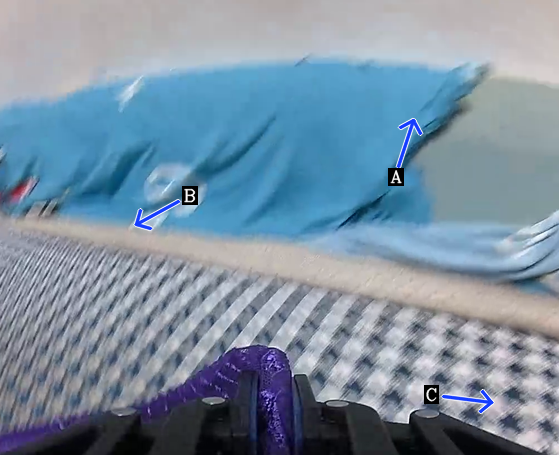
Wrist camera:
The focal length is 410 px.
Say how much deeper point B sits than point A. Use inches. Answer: 5 inches
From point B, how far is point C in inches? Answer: 15 inches
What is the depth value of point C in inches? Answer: 8 inches
